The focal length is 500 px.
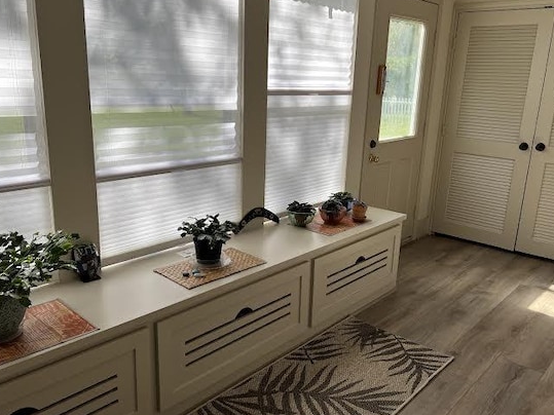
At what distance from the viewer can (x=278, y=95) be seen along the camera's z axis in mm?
2709

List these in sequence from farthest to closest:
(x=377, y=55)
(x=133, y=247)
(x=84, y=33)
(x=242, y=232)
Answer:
(x=377, y=55), (x=242, y=232), (x=133, y=247), (x=84, y=33)

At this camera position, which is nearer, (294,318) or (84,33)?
(84,33)

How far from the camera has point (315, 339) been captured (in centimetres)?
264

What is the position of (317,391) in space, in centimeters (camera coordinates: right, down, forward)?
(18, 81, 221)

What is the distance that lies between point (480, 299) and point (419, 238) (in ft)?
3.90

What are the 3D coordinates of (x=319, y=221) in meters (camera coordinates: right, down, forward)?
(0.24, 0.08, 2.91)

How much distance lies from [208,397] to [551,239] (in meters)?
3.01

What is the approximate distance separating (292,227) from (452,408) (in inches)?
47.0

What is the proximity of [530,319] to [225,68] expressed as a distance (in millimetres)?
2257

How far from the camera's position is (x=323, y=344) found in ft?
8.52

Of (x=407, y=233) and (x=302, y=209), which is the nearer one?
(x=302, y=209)

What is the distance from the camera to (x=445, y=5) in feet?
12.6

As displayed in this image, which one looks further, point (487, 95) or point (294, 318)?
point (487, 95)

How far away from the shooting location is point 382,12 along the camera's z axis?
326cm

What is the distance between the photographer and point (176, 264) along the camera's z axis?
7.20ft

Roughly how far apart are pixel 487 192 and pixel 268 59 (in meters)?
2.41

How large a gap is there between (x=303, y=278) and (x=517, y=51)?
2.58m

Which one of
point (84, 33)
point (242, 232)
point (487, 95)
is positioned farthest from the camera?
point (487, 95)

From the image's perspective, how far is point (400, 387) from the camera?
7.44 feet

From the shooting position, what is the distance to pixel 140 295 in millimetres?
1905

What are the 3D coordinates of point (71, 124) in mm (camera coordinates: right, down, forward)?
(-765, -308, 1884)

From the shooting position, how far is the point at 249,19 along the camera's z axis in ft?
7.94
